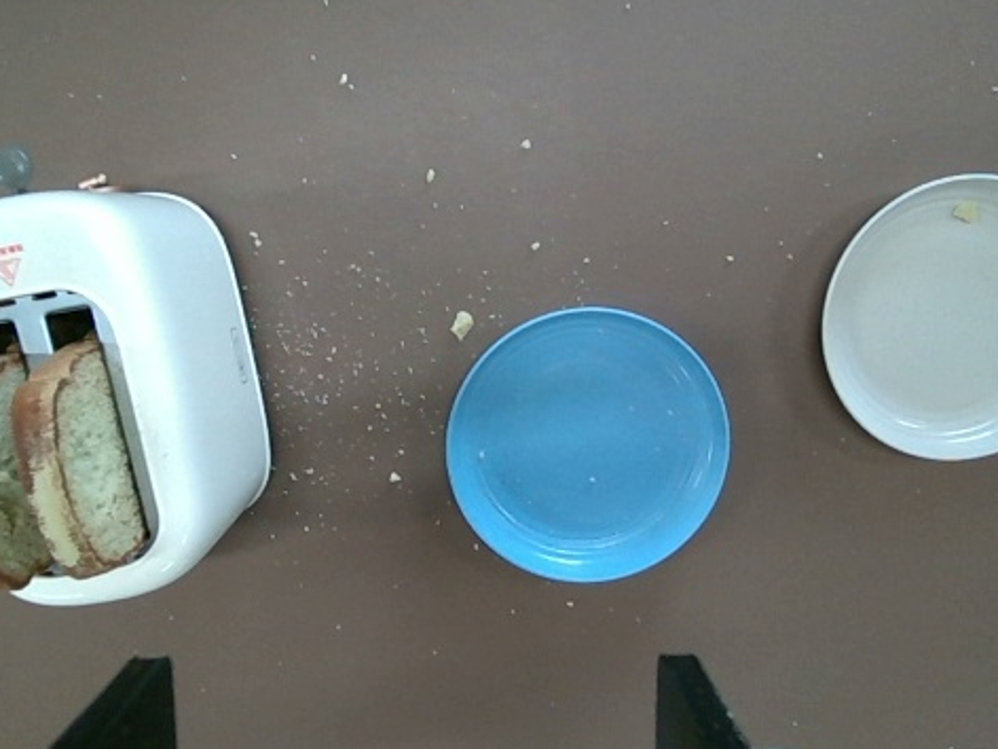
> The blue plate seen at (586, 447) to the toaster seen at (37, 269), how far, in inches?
My estimate is 14.5 inches.
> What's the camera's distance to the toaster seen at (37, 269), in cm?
Roughly 41.4 centimeters.
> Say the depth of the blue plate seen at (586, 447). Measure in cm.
Maybe 59.2 centimeters.
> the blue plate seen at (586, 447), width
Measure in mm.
About 199 millimeters across.
